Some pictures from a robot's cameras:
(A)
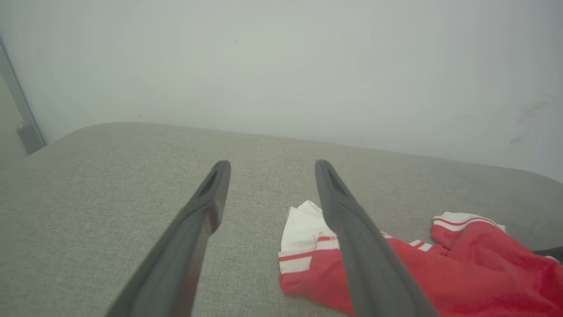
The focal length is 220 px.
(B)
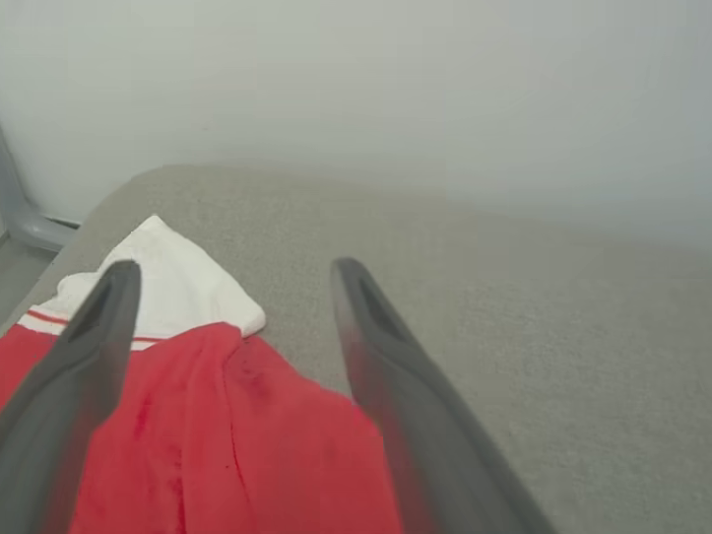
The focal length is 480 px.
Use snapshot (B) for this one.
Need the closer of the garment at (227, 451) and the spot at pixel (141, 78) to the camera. garment at (227, 451)
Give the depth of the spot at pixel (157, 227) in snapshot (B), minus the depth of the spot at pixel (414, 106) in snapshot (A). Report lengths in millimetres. -213
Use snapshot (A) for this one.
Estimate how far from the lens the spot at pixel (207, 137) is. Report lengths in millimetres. 407
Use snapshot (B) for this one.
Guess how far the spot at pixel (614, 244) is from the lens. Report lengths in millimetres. 454
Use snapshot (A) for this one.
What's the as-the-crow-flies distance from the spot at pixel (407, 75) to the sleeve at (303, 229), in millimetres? 521
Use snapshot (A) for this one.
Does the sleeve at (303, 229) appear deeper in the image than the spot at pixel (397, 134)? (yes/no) No.
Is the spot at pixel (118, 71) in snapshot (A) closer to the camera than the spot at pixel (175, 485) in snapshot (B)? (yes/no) No.
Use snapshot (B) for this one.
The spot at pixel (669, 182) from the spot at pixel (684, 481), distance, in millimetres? 375
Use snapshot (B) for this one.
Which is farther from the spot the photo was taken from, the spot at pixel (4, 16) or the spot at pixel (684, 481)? spot at pixel (4, 16)
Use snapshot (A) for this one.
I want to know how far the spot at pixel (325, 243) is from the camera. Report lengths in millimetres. 180
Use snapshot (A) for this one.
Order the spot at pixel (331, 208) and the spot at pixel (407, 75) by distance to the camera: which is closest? spot at pixel (331, 208)
